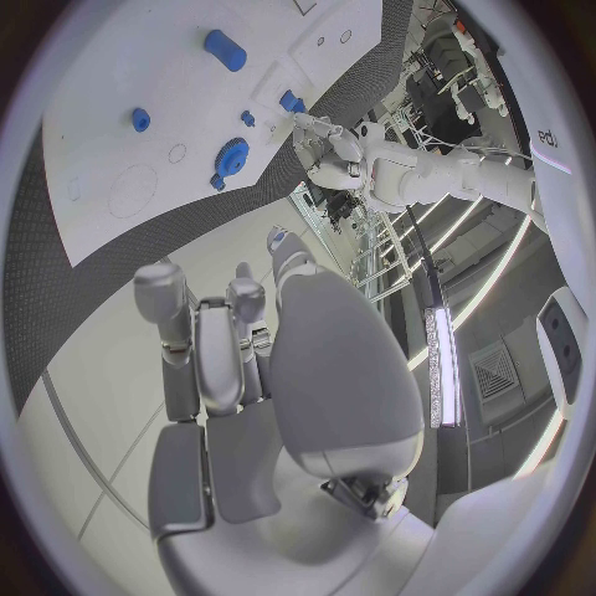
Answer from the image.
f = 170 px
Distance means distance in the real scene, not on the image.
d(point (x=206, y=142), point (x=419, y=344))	288.0 centimetres
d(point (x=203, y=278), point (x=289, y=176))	72.4 centimetres
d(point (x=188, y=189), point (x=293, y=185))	59.1 centimetres
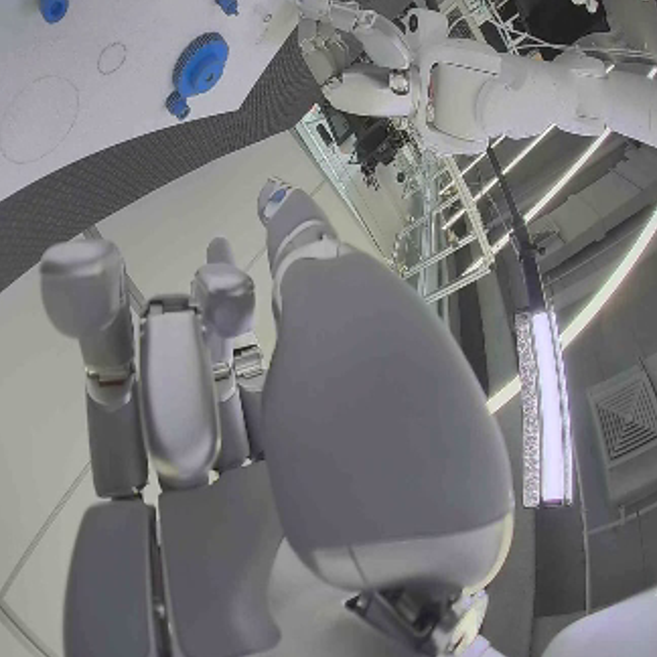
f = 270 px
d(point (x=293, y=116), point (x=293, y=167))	70.8 centimetres
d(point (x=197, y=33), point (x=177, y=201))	95.0 centimetres
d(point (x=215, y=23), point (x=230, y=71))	9.5 centimetres
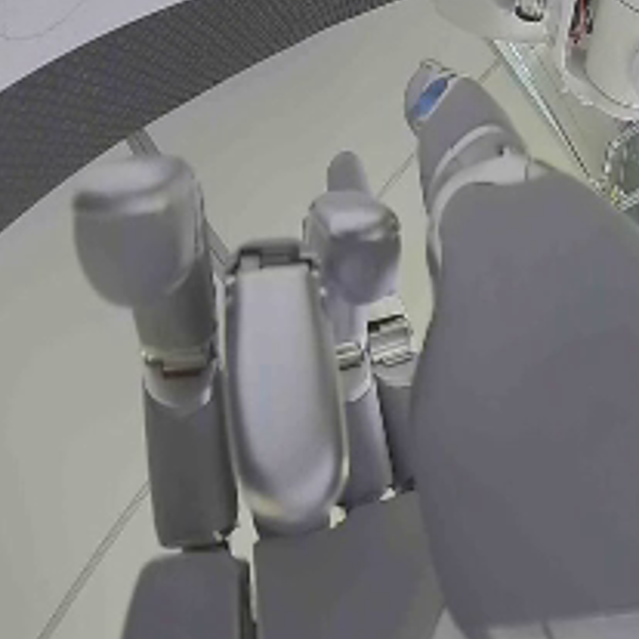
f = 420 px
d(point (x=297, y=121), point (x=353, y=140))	16.3 centimetres
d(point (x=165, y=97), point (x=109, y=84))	8.5 centimetres
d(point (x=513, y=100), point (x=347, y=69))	56.0 centimetres
